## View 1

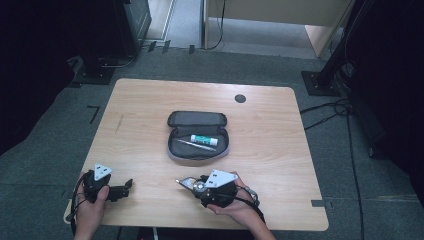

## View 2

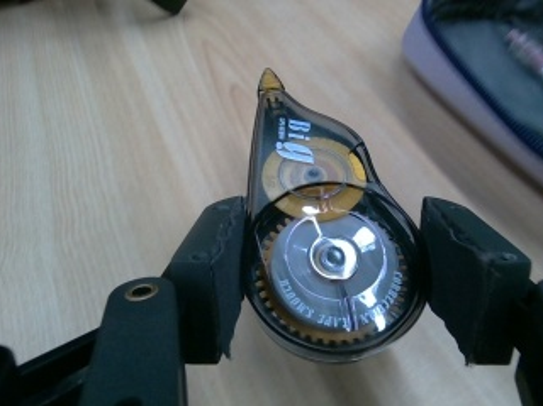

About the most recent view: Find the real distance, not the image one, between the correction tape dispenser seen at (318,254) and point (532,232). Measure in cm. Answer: 11.4
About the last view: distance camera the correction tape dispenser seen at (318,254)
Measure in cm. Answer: 8.8
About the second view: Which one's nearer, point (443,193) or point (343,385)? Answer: point (343,385)
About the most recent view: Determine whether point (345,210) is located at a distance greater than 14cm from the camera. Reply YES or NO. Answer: NO
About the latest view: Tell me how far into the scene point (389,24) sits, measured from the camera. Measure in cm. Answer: 23.7
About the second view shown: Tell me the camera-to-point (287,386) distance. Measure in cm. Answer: 12.1
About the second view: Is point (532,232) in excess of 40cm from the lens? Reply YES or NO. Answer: NO
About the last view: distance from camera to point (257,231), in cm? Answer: 9.4
